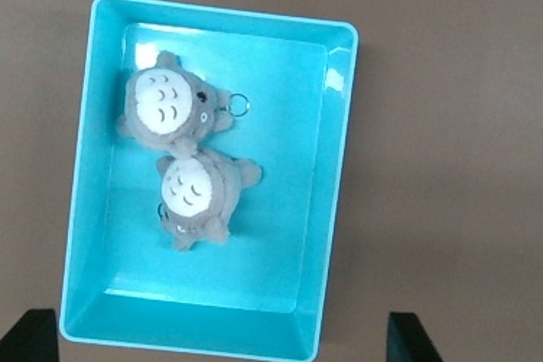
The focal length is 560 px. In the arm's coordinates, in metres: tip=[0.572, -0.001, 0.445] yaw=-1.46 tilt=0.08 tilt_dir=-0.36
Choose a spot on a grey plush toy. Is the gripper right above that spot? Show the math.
Grey plush toy: pixel (202, 185)
Spot straight below the gripper: (233, 188)
Offset right in the picture ≈ -0.029 m
Offset up in the picture ≈ 0.006 m
Picture right, in the arm's axes = (cos(yaw), sin(yaw)) = (cos(-1.46), sin(-1.46)) = (0.111, -0.994)
Picture up, in the arm's axes = (-sin(yaw), cos(yaw)) = (0.994, 0.111)
Move = offset right × picture right + offset up × picture up = -0.029 × (0.111, -0.994) + 0.006 × (0.994, 0.111) = (0.003, 0.029) m
Goal = tip + move = (0.572, -0.001) + (0.003, 0.029) = (0.575, 0.028) m
Distance to move = √(0.003² + 0.029²) = 0.029 m
Lined up (within 0.02 m)? 0.029 ≥ 0.02, so no
